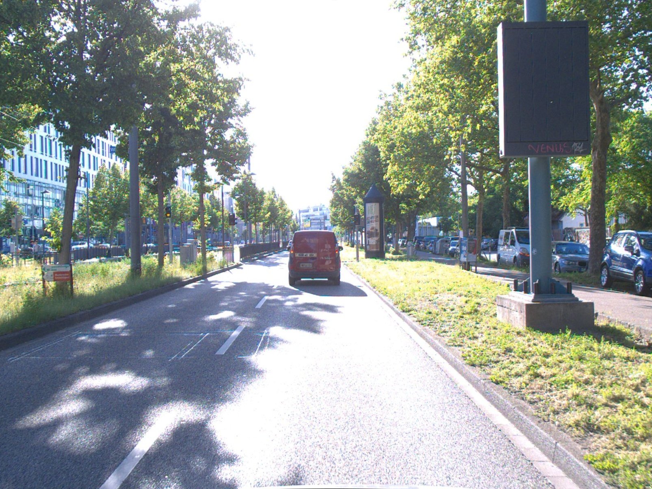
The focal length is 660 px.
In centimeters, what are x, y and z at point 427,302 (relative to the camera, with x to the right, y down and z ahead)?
(221, 120, 1428)

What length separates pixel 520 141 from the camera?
391 inches

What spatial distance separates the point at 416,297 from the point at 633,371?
8910 mm

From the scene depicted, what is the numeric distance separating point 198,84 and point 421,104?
11.3 m

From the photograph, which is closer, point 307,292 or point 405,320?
point 405,320

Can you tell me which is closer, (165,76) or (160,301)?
(165,76)

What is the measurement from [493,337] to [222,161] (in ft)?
91.3

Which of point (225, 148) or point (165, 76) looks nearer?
point (165, 76)

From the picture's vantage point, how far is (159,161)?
24.6m

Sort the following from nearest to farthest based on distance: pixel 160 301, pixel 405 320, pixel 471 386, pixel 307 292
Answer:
pixel 471 386 < pixel 405 320 < pixel 160 301 < pixel 307 292

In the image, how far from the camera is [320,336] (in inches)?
411

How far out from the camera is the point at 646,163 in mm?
45080

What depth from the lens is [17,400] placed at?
20.9 ft

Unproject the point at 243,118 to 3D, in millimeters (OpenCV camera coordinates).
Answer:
(-4355, -6326, 34625)

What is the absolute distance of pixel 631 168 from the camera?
44.1 metres

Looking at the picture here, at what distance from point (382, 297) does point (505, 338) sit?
8.70 meters

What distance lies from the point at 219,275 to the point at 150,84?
46.3 ft

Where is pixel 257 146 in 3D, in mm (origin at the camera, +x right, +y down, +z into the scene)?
(-3545, -4852, 34039)

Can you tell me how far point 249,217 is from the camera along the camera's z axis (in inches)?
2152

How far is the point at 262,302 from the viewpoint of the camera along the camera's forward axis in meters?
15.7

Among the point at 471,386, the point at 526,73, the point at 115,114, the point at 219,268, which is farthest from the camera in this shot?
the point at 219,268

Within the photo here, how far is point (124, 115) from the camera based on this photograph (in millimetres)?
15305

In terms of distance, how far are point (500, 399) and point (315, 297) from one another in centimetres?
1087
